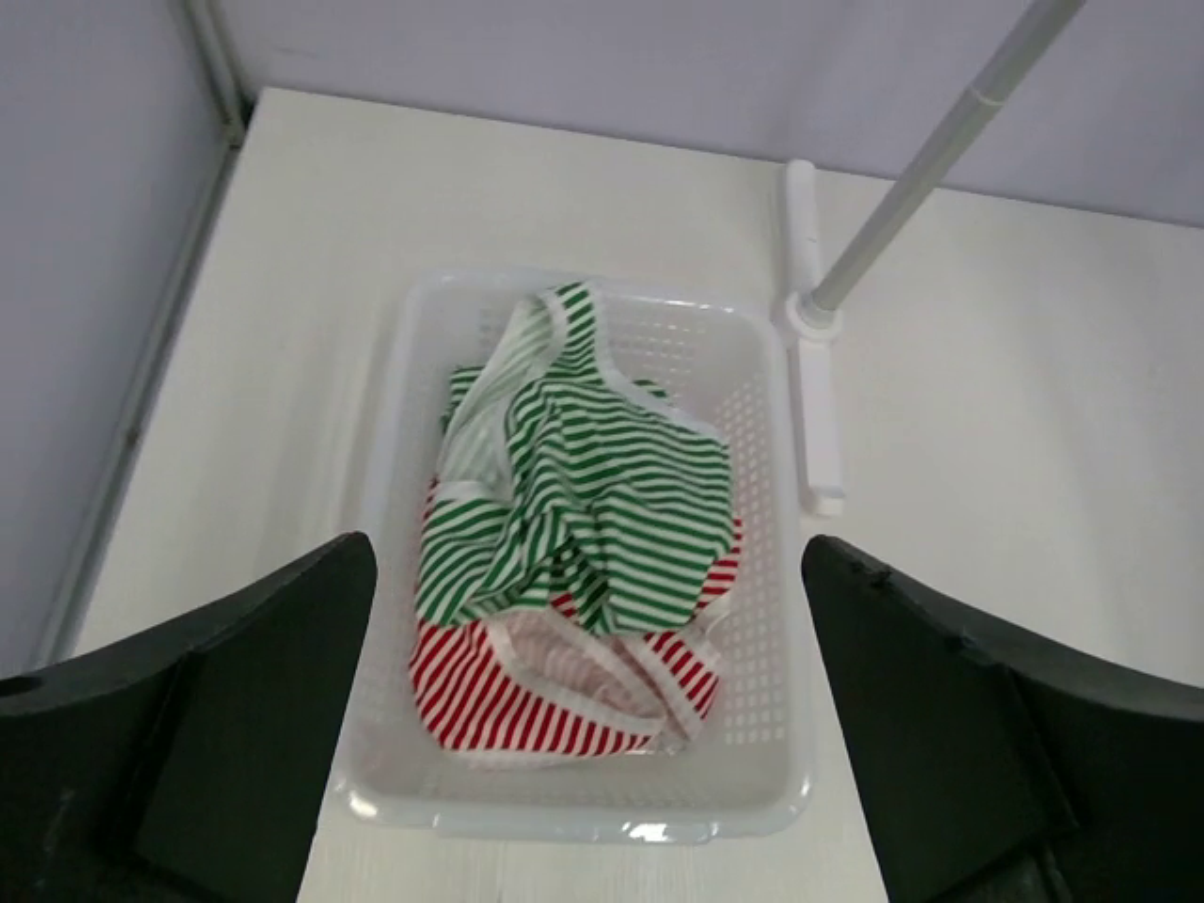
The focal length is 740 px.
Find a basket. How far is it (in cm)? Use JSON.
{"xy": [742, 779], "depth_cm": 42.1}
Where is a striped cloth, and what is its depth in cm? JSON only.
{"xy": [584, 490], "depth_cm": 43.7}
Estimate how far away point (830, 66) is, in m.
0.646
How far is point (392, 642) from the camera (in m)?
0.449
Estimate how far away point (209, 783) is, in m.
0.085
